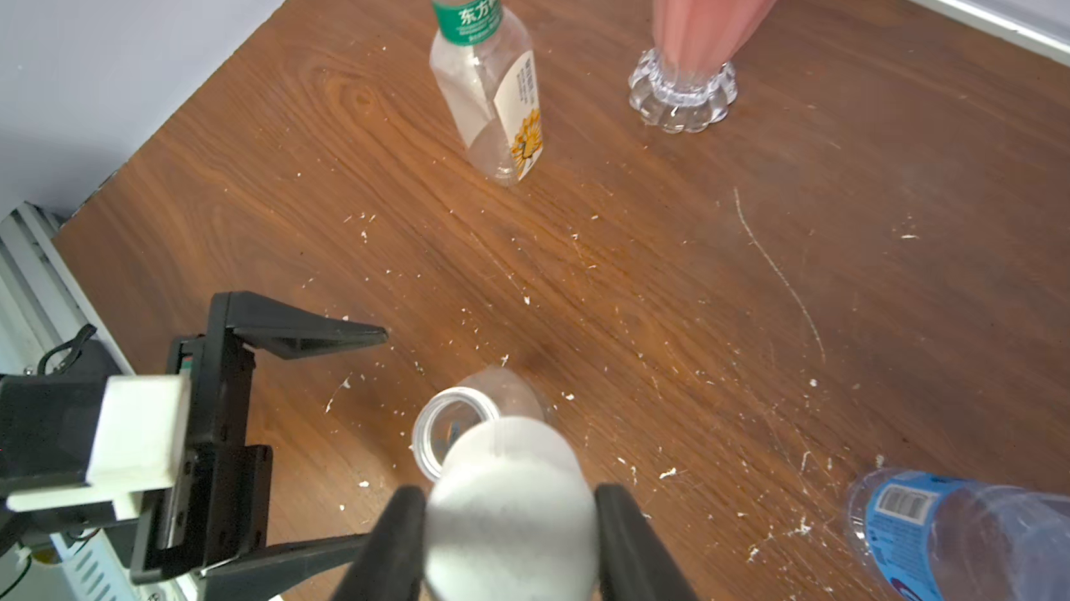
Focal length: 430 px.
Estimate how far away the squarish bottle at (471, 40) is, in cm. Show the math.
Actual span ≈ 6.5 cm
Edges: (429, 56), (522, 22)
Apparent span = √((522 − 429)² + (56 − 22)²) = 99 px
Depth = focal length × actual span / apparent span = 430 × 6.5 / 99 = 28.2 cm
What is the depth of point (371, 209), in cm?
41.7
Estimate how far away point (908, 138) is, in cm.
37.0
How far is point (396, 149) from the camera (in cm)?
43.4
